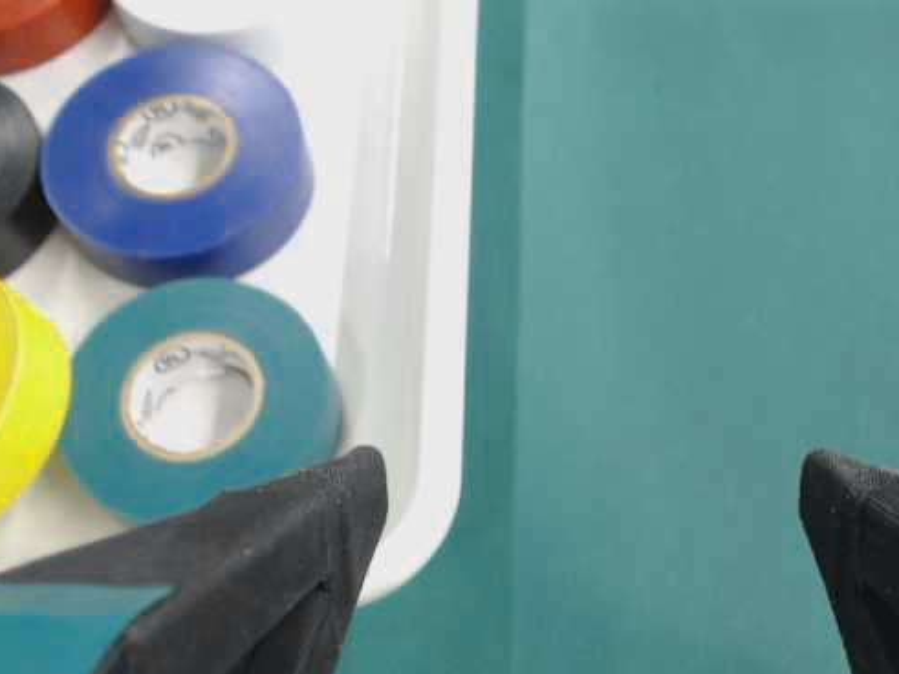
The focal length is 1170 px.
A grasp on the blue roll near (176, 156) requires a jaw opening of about 72 mm.
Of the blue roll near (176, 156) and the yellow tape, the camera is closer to the yellow tape.
